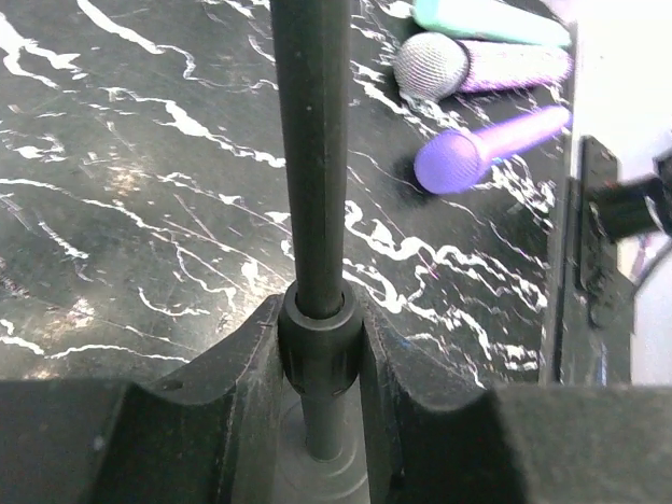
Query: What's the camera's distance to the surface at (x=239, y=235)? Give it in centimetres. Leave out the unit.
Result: 26.1
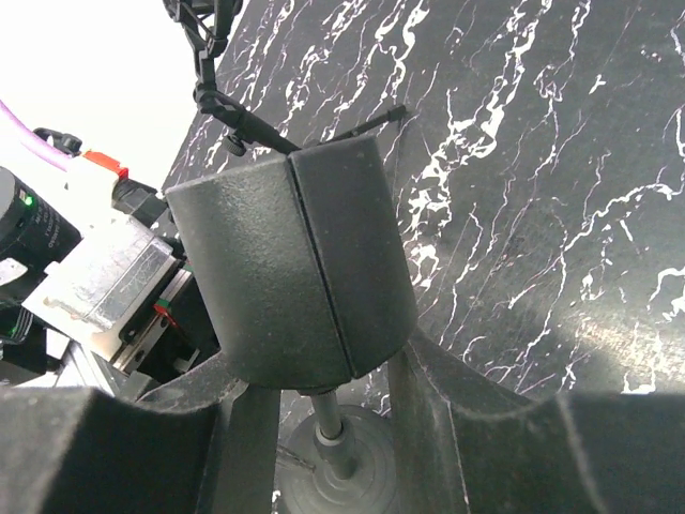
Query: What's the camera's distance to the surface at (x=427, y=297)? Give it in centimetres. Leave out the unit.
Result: 38.5
